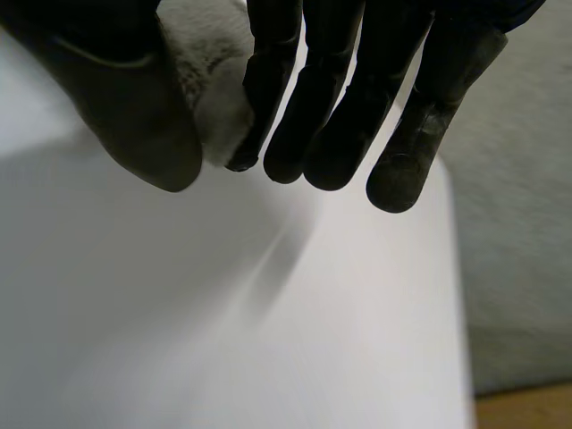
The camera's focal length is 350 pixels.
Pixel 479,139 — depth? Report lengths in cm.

58.0 centimeters

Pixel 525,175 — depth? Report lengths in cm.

58.3 centimeters

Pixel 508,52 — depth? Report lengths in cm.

50.9 centimeters

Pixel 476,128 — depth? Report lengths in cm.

57.3 centimeters

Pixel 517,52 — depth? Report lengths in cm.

50.5 centimeters

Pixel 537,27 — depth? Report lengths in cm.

48.5 centimeters

